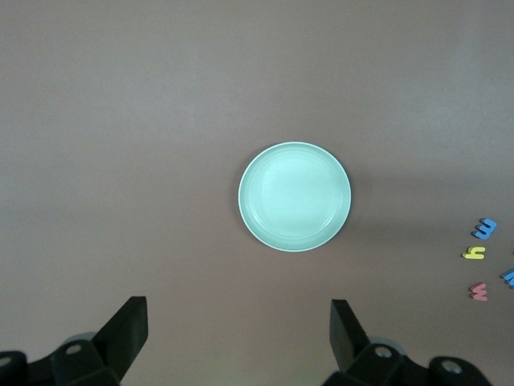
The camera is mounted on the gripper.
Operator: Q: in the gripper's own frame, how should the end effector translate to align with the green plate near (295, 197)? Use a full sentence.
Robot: The horizontal and vertical correction to target the green plate is 7.5 cm right and 2.4 cm up.
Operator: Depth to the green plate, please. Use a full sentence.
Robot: The depth at the green plate is 57.4 cm.
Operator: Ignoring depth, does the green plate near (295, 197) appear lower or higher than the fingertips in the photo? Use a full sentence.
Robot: In the photo, the green plate near (295, 197) appears higher than the fingertips.
